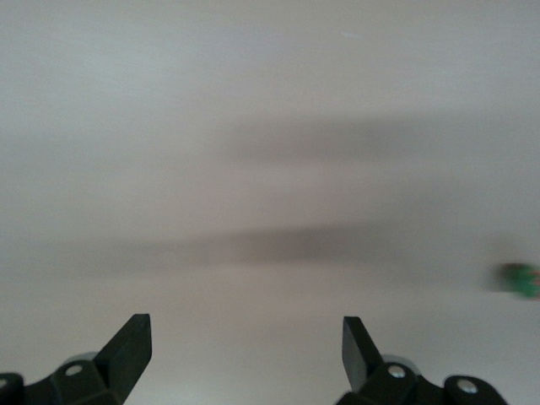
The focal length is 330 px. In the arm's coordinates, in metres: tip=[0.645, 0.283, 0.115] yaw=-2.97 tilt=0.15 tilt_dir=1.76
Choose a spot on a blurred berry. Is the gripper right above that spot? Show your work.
Blurred berry: pixel (519, 281)
Going straight down, the gripper lands at: (257, 237)
Gap right in the image: about 0.237 m
Gap up in the image: about -0.048 m
Image right, in the arm's axes = (cos(yaw), sin(yaw)) = (cos(-2.97), sin(-2.97)) = (-0.985, -0.171)
Image up, in the arm's axes = (-sin(yaw), cos(yaw)) = (0.171, -0.985)
Move = gap right * image right + gap up * image up = 0.237 * (-0.985, -0.171) + (-0.048) * (0.171, -0.985) = (-0.242, 0.007) m
Target = tip + move = (0.645, 0.283) + (-0.242, 0.007) = (0.403, 0.290) m
Distance to move = sqrt((-0.242)^2 + 0.007^2) = 0.242 m
Lined up (within 0.02 m)? 0.242 >= 0.02, so no
